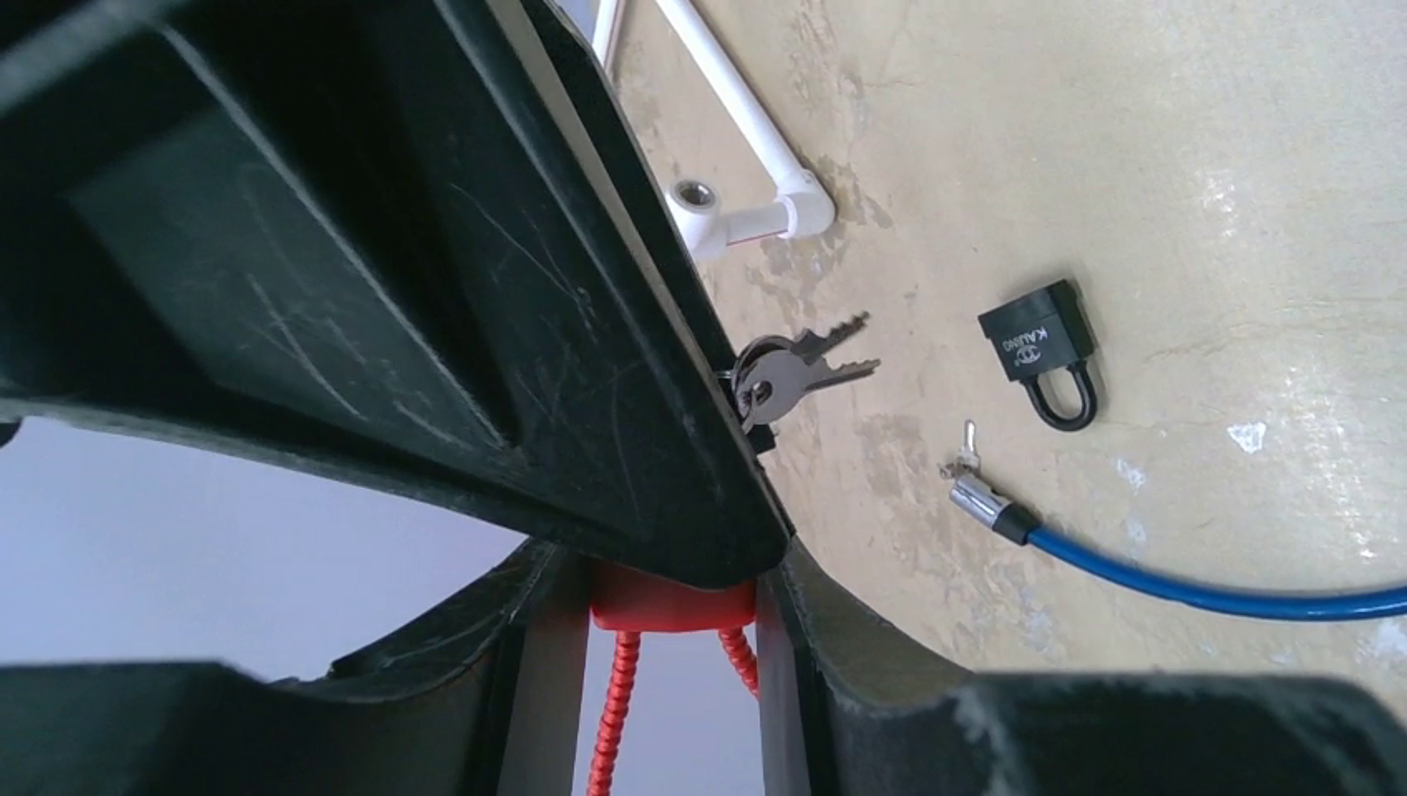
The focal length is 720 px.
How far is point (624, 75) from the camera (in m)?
0.809
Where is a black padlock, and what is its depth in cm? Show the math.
Pixel: (1032, 327)
Endpoints: (1023, 298), (1081, 428)
Size in the image = sqrt((1081 - 1023)^2 + (428 - 298)^2) = 142 px
Physical size: about 8.7 cm
Depth = focal length * physical size / size in the image = 720 * 8.7 / 142 = 44.1 cm
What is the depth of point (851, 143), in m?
0.541
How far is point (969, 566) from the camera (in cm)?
55.4
